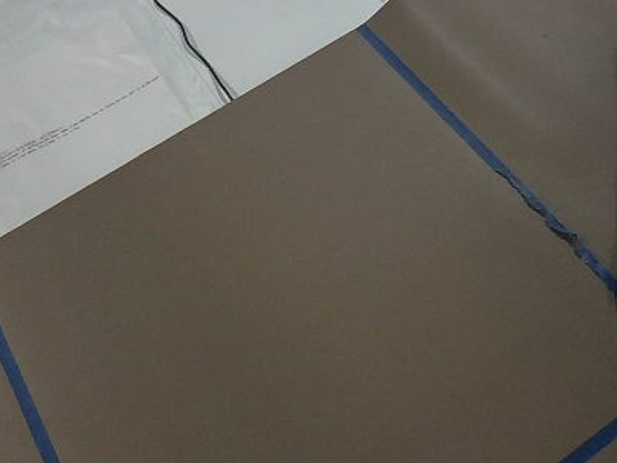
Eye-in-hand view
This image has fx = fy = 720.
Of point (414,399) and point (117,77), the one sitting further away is point (117,77).
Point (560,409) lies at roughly 0.479 m from the camera.
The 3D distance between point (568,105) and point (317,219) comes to 0.231 m.
